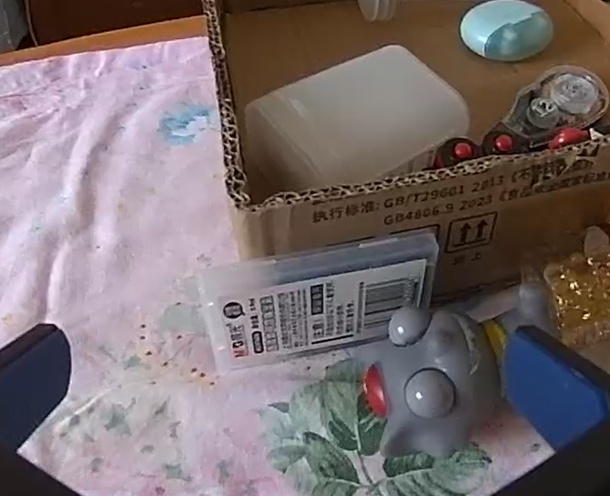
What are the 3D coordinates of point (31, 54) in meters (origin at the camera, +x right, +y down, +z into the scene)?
(-0.188, -0.130, 0.427)

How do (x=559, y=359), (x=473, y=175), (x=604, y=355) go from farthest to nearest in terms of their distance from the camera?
1. (x=604, y=355)
2. (x=473, y=175)
3. (x=559, y=359)

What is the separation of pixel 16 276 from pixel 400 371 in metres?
0.184

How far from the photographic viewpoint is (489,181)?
0.769 feet

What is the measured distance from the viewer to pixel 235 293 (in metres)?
0.234

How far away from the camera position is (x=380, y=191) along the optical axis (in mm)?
227

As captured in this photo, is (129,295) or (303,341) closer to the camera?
(303,341)

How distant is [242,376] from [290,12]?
0.258 metres

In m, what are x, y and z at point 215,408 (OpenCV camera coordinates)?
(-0.034, 0.062, 0.255)

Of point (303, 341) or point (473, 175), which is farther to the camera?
point (303, 341)

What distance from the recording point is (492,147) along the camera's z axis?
286 millimetres

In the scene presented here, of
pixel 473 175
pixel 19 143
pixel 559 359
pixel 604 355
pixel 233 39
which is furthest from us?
pixel 233 39

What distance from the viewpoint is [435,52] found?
38.2 centimetres

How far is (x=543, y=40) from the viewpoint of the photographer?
37.3 centimetres

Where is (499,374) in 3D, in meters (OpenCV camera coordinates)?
(0.067, 0.045, 0.229)

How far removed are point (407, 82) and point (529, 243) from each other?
8.9 cm

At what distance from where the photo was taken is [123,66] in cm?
40.8

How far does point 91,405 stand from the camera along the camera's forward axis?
255 mm

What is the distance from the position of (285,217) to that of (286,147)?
0.055 metres

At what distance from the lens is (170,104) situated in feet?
1.258

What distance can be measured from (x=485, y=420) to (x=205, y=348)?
11.5cm

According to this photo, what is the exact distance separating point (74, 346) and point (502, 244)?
0.181 m

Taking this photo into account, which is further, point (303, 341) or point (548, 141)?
point (548, 141)
